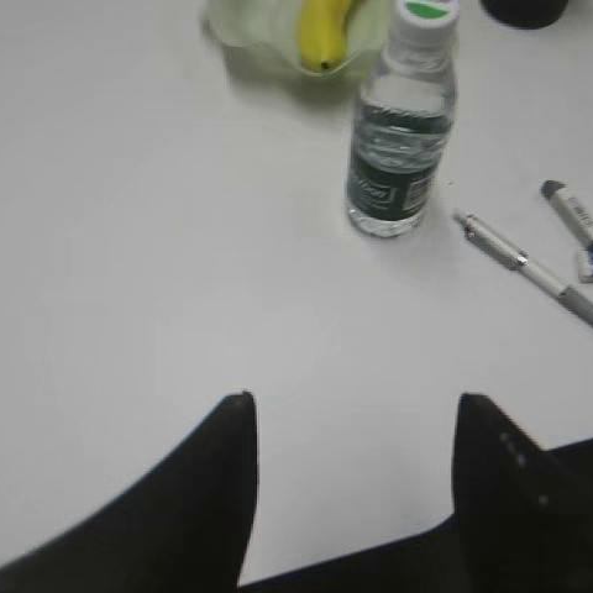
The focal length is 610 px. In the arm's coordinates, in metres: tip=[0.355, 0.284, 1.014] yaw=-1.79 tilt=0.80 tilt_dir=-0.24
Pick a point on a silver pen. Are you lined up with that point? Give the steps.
Silver pen: pixel (479, 234)
Going straight down, the gripper lands at: (339, 520)
Error right in the image ~ 0.095 m
Error up in the image ~ 0.183 m
Image right, in the arm's axes = (cos(yaw), sin(yaw)) = (cos(-1.79), sin(-1.79)) = (-0.217, -0.976)
Image up, in the arm's axes = (-sin(yaw), cos(yaw)) = (0.976, -0.217)
Move = error right * image right + error up * image up = 0.095 * (-0.217, -0.976) + 0.183 * (0.976, -0.217) = (0.158, -0.132) m
New position = tip + move = (0.355, 0.284) + (0.158, -0.132) = (0.513, 0.152) m
Distance to move = sqrt(0.158**2 + (-0.132)**2) = 0.206 m
Lined up (within 0.02 m)? 0.206 >= 0.02, so no
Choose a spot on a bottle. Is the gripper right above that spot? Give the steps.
Bottle: pixel (405, 105)
Going straight down, the gripper lands at: (339, 520)
Error right in the image ~ 0.032 m
Error up in the image ~ 0.195 m
Image right, in the arm's axes = (cos(yaw), sin(yaw)) = (cos(-1.79), sin(-1.79)) = (-0.217, -0.976)
Image up, in the arm's axes = (-sin(yaw), cos(yaw)) = (0.976, -0.217)
Move = error right * image right + error up * image up = 0.032 * (-0.217, -0.976) + 0.195 * (0.976, -0.217) = (0.183, -0.074) m
New position = tip + move = (0.355, 0.284) + (0.183, -0.074) = (0.538, 0.210) m
Distance to move = sqrt(0.183**2 + (-0.074)**2) = 0.197 m
Lined up (within 0.02 m)? 0.197 >= 0.02, so no
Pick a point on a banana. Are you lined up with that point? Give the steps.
Banana: pixel (320, 30)
Going straight down, the gripper lands at: (339, 520)
Error right in the image ~ -0.016 m
Error up in the image ~ 0.324 m
Image right, in the arm's axes = (cos(yaw), sin(yaw)) = (cos(-1.79), sin(-1.79)) = (-0.217, -0.976)
Image up, in the arm's axes = (-sin(yaw), cos(yaw)) = (0.976, -0.217)
Move = error right * image right + error up * image up = -0.016 * (-0.217, -0.976) + 0.324 * (0.976, -0.217) = (0.320, -0.055) m
New position = tip + move = (0.355, 0.284) + (0.320, -0.055) = (0.675, 0.229) m
Distance to move = sqrt(0.320**2 + (-0.055)**2) = 0.325 m
Lined up (within 0.02 m)? 0.325 >= 0.02, so no
